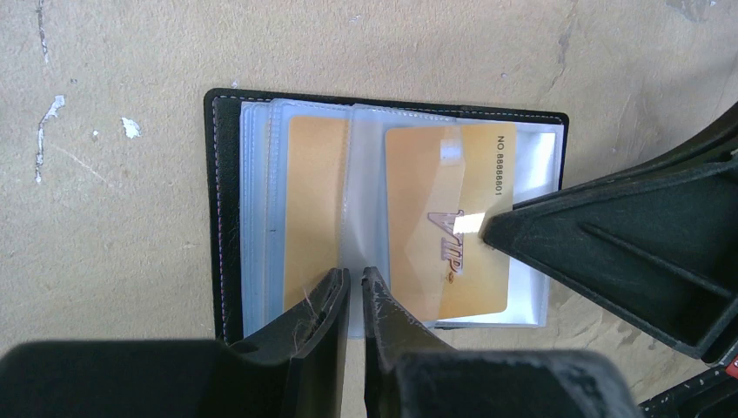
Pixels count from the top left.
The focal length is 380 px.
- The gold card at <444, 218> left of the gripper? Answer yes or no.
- No
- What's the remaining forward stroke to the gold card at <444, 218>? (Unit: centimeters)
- 2.3 centimeters
